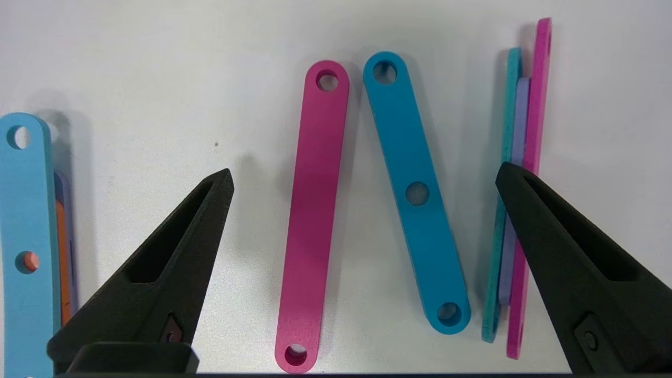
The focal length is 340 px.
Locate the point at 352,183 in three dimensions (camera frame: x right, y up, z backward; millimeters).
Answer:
(6, 4, -144)

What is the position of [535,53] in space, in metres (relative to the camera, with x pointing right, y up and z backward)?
(0.079, 0.056, -0.136)

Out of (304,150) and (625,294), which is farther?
(304,150)

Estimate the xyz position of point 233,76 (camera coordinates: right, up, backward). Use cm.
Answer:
(-4.5, 5.0, -14.5)

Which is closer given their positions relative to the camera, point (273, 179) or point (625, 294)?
point (625, 294)

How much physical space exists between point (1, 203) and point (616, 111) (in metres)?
0.254

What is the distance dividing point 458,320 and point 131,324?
0.118 metres

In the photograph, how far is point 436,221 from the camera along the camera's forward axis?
13.8 cm

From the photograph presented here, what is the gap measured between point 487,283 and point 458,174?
4.6cm

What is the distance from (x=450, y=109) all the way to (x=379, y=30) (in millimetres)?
45

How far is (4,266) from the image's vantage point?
13.5 cm

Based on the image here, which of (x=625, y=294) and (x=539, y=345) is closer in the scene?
(x=625, y=294)

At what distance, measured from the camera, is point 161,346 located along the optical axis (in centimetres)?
6.0

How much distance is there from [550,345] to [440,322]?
0.049 meters

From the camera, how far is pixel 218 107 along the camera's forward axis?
0.477 feet

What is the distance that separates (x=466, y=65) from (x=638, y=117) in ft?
0.247

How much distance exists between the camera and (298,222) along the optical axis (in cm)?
13.9

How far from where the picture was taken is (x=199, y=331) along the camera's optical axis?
0.146 meters

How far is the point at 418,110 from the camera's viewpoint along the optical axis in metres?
0.138

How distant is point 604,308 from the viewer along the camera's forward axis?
0.239 ft

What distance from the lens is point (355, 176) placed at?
144 millimetres
